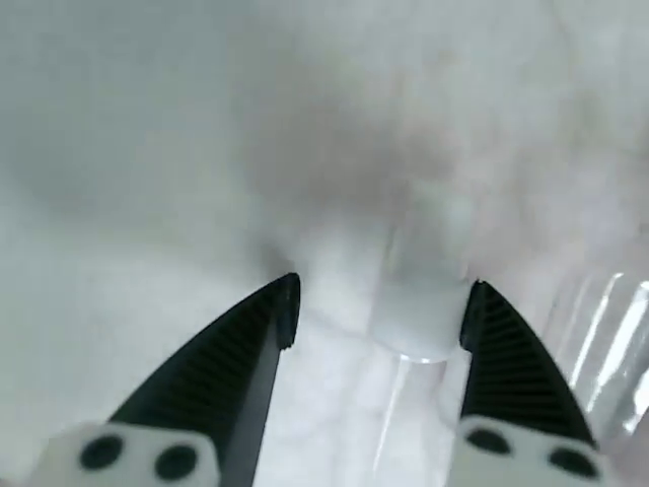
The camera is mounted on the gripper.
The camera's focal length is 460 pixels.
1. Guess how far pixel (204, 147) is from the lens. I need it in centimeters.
The depth is 12.4 cm.
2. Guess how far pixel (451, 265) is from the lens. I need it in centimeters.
The depth is 13.9 cm.
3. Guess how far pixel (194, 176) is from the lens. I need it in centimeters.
The depth is 12.7 cm.
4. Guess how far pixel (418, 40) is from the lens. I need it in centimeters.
The depth is 11.7 cm.
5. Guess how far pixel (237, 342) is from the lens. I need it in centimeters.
The depth is 10.6 cm.
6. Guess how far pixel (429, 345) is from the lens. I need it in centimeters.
The depth is 14.2 cm.
